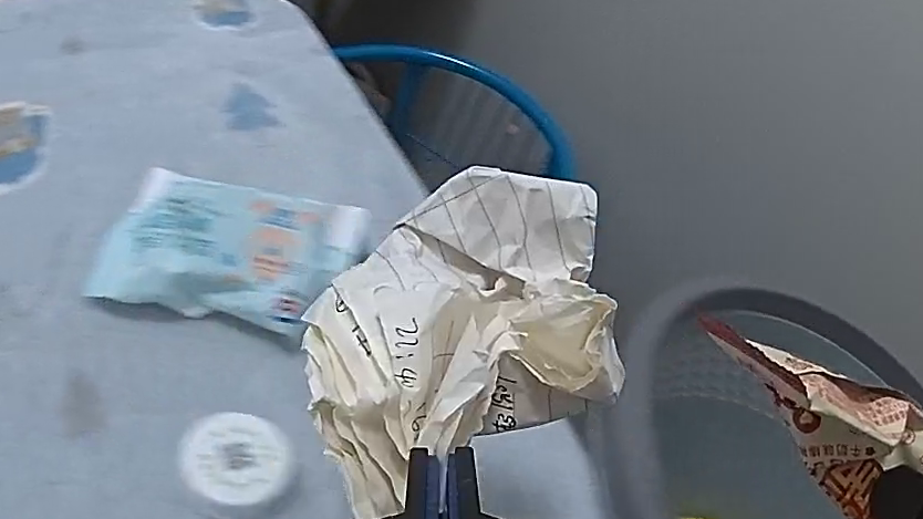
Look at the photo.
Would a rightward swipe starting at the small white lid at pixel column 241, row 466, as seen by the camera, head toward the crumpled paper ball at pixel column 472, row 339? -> yes
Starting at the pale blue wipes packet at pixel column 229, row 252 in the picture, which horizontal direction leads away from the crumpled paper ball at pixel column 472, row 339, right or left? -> left
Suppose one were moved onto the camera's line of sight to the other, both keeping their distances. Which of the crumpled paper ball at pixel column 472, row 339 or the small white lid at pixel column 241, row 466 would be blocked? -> the small white lid
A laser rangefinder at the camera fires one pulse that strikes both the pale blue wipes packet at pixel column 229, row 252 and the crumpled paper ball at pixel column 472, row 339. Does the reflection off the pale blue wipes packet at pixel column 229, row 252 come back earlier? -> no
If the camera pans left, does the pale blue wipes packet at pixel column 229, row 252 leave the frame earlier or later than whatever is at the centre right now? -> later
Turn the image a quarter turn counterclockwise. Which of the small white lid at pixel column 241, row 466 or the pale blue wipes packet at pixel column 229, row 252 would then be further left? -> the pale blue wipes packet
